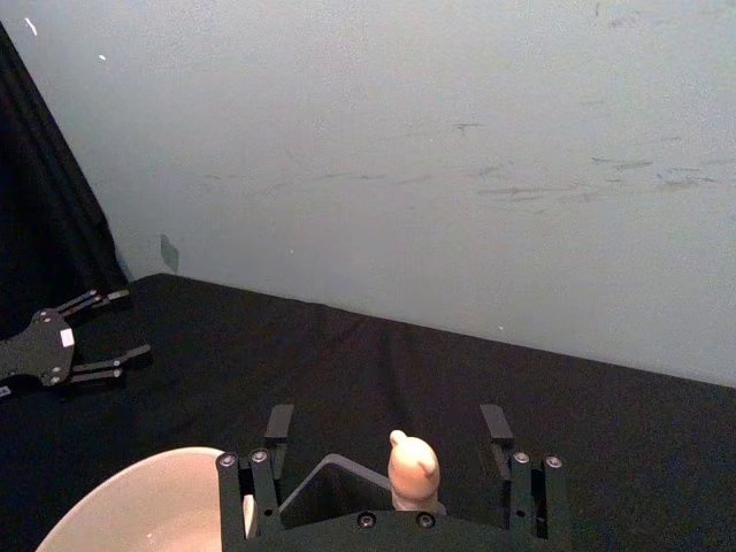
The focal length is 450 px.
**How far back from the lens is point x=403, y=315? Measure in inches.**
21.5

**How far back from the lens is point x=152, y=86? Measure in inches.**
24.6

**How far back from the lens is point x=81, y=16? Measure in inches.**
25.5

**How far back from the lens is point x=680, y=397? Measure in inches.**
13.9

**How far back from the lens is point x=695, y=374? Measure in inches.**
14.7

**How far back from the lens is point x=277, y=61? Measure in inches.**
18.7

**Any idea how far point x=81, y=16 is from point x=599, y=383? Measure in inches.**
32.0

**What's the range from the camera to point x=599, y=383? Measure in inches.**
15.1

